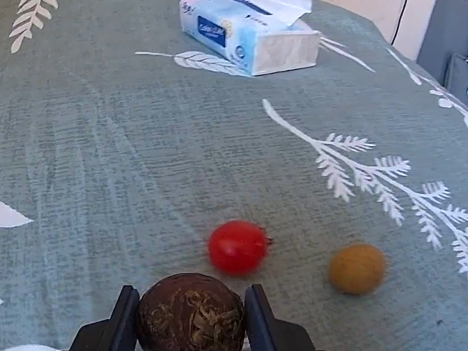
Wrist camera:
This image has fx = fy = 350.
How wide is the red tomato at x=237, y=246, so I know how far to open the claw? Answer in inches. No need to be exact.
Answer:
My estimate is 1 inch.
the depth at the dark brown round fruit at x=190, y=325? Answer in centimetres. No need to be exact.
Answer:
The depth is 10 centimetres.
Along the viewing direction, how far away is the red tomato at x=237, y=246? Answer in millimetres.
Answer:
156 millimetres, roughly.
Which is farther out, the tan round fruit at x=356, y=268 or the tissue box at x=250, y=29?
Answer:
The tissue box is more distant.
